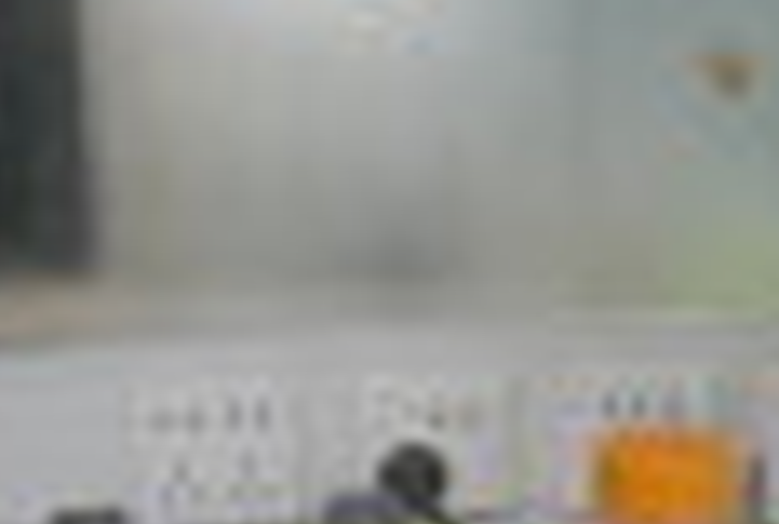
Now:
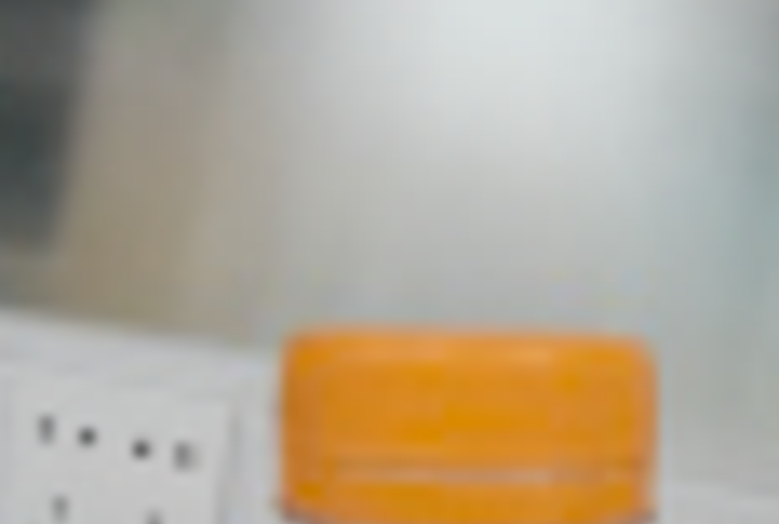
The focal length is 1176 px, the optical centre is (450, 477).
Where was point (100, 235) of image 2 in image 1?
[140, 267]
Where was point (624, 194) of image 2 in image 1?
[521, 171]
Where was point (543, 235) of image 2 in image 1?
[471, 209]
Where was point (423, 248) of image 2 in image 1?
[390, 235]
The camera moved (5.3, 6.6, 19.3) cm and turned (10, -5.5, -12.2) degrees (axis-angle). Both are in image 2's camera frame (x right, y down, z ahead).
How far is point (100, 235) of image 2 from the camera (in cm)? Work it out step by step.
Same point in image 1: (140, 267)
Lens distortion: too large to triangulate
Depth ≈ 42.9 cm
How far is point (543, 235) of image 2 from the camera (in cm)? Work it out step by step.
Same point in image 1: (471, 209)
Lens distortion: small
With the camera's turn undone = (471, 209) rotated by (-10, 5.5, 12.2) degrees = (616, 438)
Parallax in y = 438 - 235 = 203 px
Pixels from centre = 438 - 477 = -39 px
Depth = (focal length · move down - pixels from centre · move ahead) / parallax = (1176 · 6.6 - (-39) · 19.3) / 203 = (7761.6 - (-752.7)) / 203 = 8514.3 / 203 = 41.9 cm
